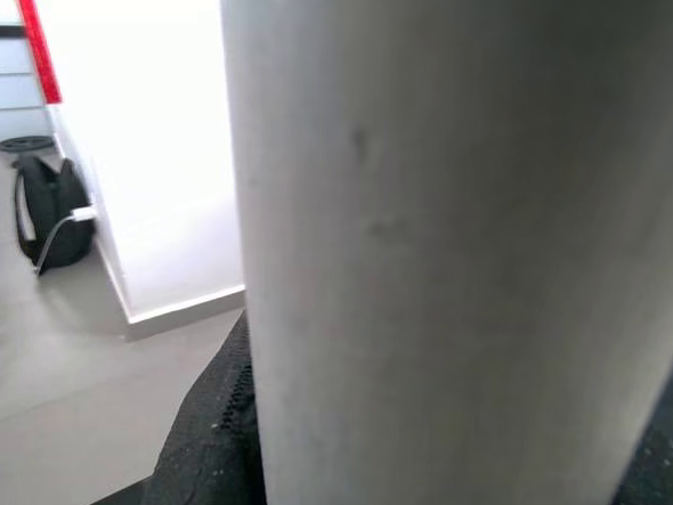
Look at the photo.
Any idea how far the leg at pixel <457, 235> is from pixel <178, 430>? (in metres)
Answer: Roughly 0.048m
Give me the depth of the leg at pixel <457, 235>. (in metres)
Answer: Roughly 0.039m
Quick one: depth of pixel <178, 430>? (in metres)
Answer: Roughly 0.064m
